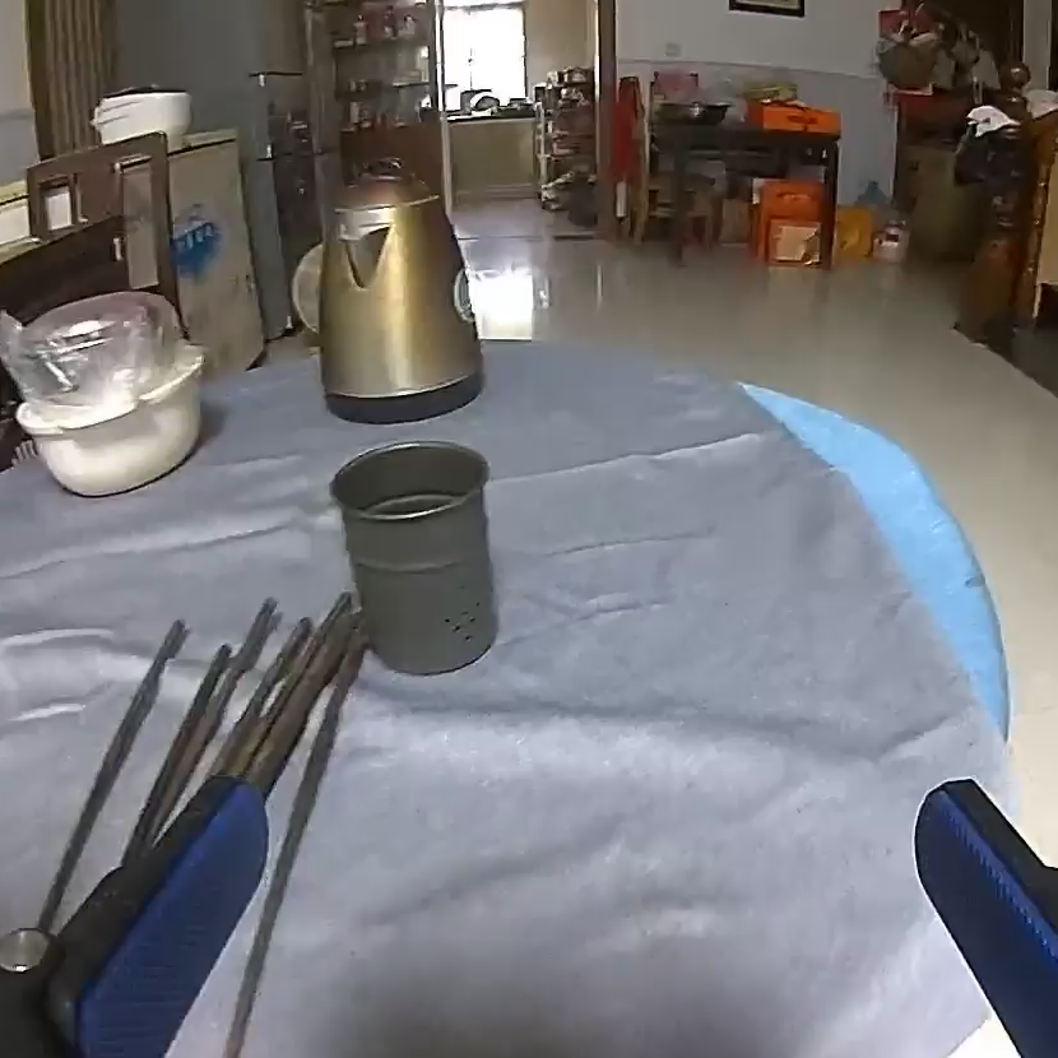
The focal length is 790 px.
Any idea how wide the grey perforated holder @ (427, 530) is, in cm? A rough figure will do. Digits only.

7

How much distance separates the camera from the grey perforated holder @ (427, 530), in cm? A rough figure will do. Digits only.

36

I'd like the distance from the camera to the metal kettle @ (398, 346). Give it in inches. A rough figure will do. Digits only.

26

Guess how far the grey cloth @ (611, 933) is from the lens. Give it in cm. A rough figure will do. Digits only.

28

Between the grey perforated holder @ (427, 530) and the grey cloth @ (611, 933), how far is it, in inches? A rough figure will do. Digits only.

8

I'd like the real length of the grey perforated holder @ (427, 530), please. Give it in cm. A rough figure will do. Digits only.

12

